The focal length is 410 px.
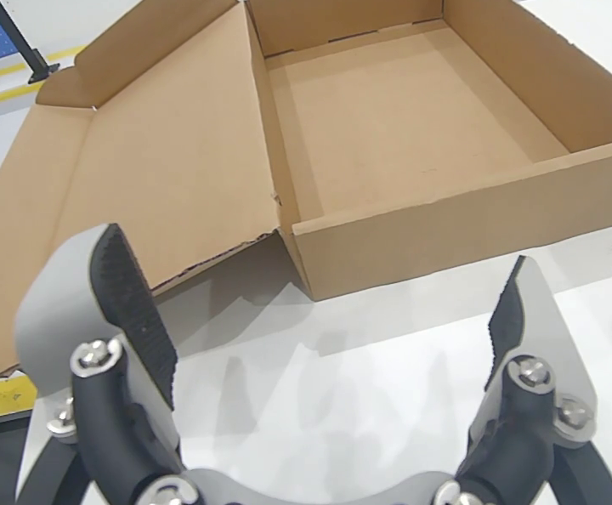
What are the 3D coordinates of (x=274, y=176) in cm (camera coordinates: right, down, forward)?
(-1.8, -4.3, 23.0)

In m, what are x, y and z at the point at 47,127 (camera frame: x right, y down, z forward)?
(-0.266, -0.128, 0.403)

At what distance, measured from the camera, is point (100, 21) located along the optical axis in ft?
5.336

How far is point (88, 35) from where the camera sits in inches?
64.98

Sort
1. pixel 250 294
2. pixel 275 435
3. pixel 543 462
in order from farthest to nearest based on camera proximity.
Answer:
pixel 250 294 > pixel 275 435 > pixel 543 462

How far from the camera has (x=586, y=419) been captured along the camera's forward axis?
0.272ft

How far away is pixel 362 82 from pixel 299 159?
0.113 metres

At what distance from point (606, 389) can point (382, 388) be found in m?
0.105

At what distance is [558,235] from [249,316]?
19.1 centimetres

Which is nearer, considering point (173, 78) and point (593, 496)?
point (593, 496)

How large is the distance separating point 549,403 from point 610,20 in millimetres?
481

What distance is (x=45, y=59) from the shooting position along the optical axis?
166.9cm

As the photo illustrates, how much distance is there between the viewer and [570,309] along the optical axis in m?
0.219

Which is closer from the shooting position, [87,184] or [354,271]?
[354,271]

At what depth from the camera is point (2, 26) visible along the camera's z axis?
1531mm

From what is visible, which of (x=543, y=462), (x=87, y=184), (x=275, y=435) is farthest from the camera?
(x=87, y=184)

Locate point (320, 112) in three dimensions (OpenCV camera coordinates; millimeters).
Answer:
(14, -126, 363)

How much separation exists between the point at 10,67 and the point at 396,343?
2.122 meters

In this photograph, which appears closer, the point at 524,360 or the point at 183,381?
the point at 524,360

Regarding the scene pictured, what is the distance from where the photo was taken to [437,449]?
190 mm

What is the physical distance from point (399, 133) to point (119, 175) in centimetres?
23.0

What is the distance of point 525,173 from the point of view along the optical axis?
196mm

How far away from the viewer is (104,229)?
107mm
